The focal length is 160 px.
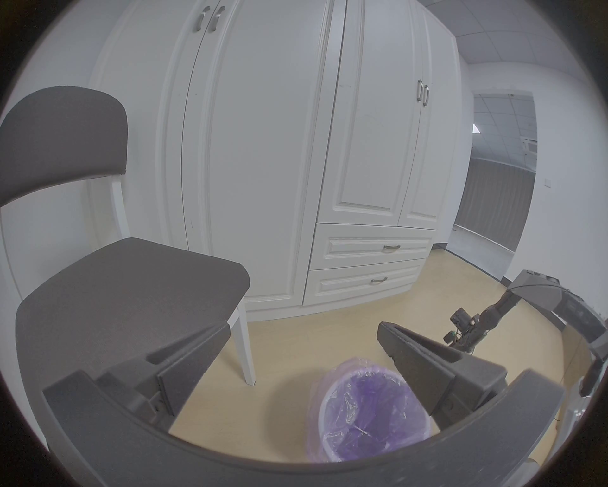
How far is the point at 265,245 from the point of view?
0.51 metres

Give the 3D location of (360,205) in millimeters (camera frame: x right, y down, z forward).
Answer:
(205, -138, 562)

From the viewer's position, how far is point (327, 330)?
661 mm

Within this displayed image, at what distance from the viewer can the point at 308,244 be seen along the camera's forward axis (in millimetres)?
560

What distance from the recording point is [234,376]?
0.42 m

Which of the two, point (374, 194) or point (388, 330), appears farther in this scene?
point (374, 194)

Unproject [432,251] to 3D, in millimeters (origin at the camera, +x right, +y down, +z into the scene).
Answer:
(1706, 102, 1820)

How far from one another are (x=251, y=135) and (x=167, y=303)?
41.0cm

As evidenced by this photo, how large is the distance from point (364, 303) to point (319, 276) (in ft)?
1.29

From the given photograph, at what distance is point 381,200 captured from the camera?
0.58 meters

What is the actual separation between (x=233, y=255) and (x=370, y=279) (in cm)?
61.9

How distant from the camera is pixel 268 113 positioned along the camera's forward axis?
354 mm

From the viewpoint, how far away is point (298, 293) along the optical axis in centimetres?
64.3

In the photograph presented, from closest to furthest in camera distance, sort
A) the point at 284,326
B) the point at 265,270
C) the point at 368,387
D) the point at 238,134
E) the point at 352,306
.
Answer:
the point at 368,387 → the point at 238,134 → the point at 265,270 → the point at 284,326 → the point at 352,306

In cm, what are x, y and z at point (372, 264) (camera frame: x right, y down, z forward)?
(31.3, 9.1, 71.0)

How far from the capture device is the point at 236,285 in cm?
22.1

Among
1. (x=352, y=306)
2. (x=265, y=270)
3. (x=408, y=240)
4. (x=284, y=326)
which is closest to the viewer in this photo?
(x=265, y=270)

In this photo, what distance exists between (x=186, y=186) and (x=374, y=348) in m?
0.87

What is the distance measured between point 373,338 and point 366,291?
236mm

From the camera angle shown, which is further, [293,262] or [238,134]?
[293,262]

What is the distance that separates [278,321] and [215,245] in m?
0.43

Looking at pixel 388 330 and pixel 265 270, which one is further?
pixel 265 270

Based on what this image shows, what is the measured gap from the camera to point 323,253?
595 mm
